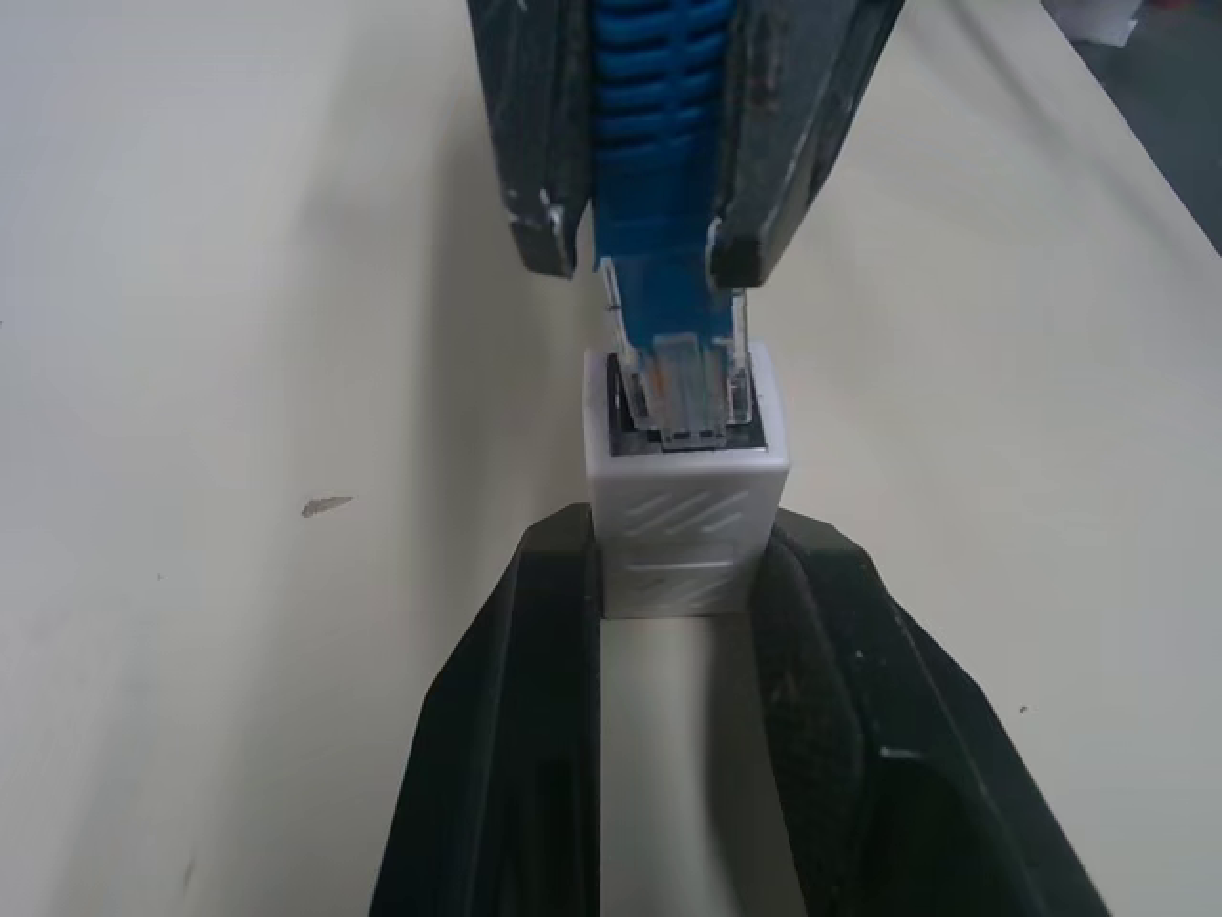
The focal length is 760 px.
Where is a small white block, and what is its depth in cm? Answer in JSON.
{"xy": [680, 516], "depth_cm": 7.9}
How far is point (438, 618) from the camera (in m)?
0.096
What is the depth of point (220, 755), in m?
0.086
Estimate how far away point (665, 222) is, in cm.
6.3
